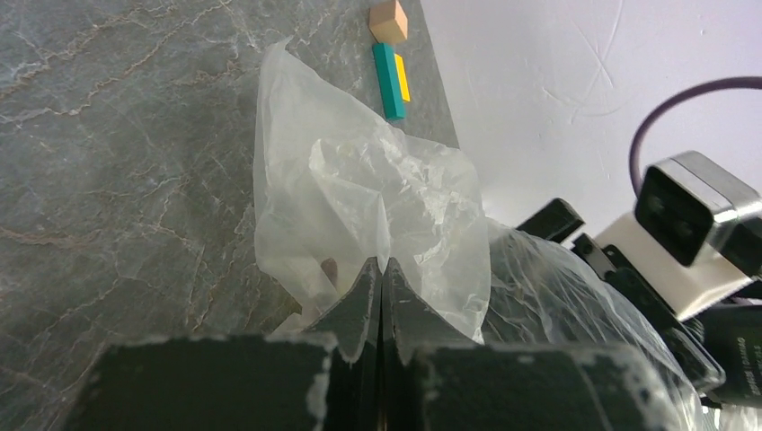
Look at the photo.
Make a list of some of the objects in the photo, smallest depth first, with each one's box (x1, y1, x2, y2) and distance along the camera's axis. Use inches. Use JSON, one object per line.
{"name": "wooden cube", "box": [369, 0, 408, 44], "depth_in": 15.1}
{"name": "teal rectangular block", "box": [373, 43, 405, 120], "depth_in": 15.6}

